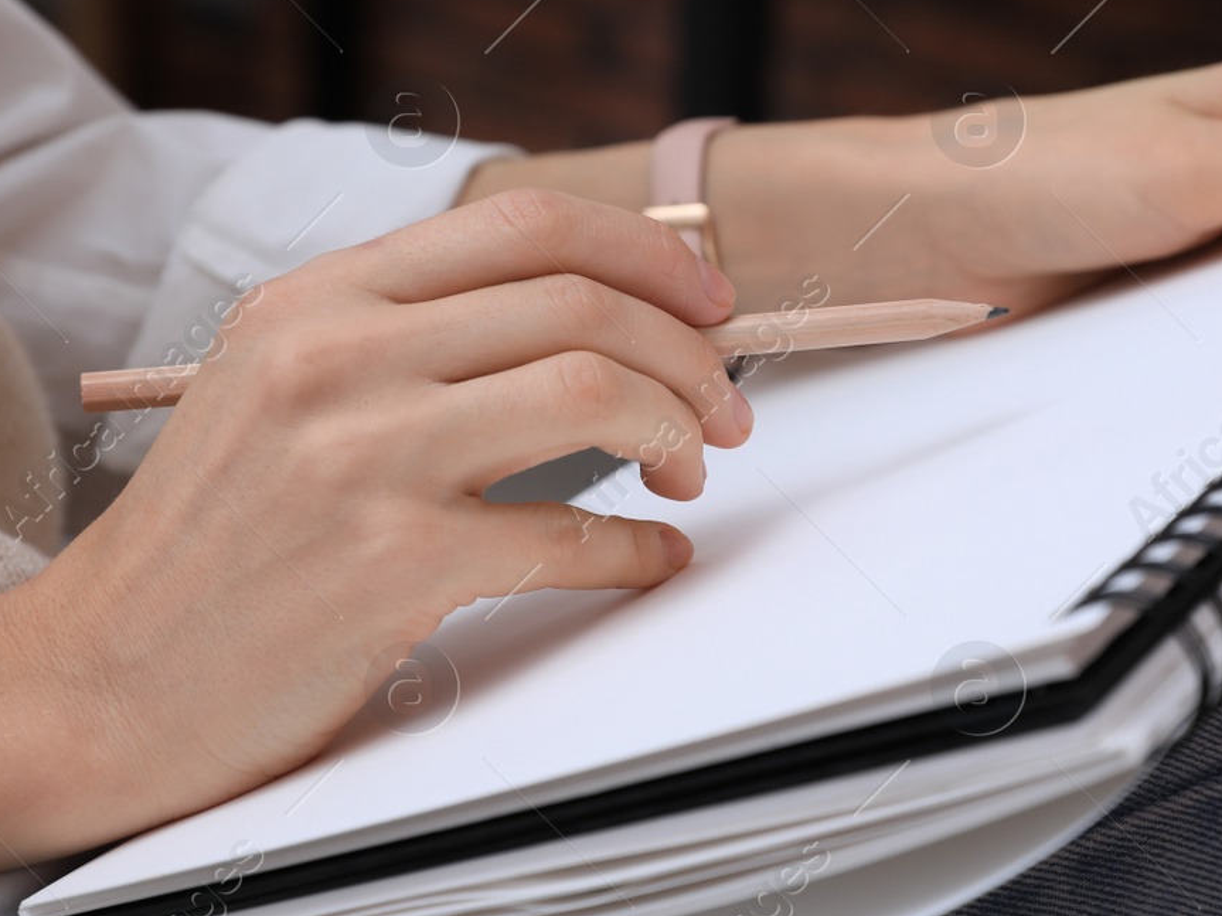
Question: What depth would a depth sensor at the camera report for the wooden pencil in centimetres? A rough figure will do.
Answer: about 54 cm

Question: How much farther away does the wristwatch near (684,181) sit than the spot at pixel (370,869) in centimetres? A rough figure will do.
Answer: about 25 cm

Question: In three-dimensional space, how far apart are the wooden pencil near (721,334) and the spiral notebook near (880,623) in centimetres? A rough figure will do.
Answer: about 9 cm

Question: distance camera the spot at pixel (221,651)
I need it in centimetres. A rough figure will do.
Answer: about 50 cm

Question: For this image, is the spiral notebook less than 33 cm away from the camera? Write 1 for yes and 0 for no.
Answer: 0

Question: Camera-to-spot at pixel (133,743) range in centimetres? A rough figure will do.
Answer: about 51 cm

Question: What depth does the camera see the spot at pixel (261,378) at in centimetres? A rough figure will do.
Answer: about 51 cm

